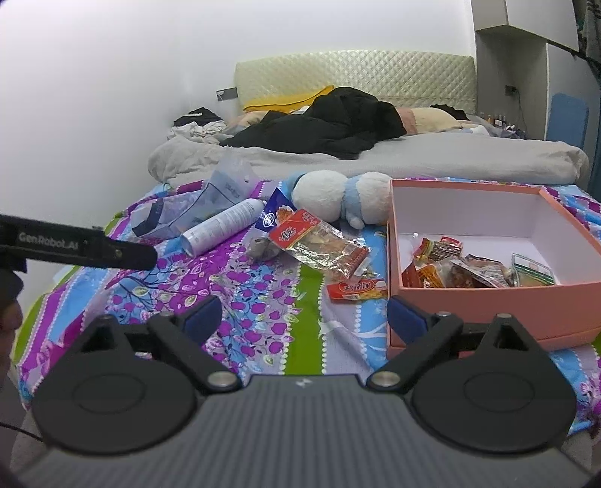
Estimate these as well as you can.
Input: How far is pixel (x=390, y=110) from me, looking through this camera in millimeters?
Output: 929 mm
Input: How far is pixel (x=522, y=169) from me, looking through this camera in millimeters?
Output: 669 mm
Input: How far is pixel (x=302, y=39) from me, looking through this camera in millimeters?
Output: 1698 mm
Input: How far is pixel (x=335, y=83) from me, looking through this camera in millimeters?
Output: 1776 mm
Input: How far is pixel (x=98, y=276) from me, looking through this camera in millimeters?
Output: 479 mm
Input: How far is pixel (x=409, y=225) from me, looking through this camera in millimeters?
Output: 530 mm
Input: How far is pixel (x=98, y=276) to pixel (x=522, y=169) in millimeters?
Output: 1186 mm
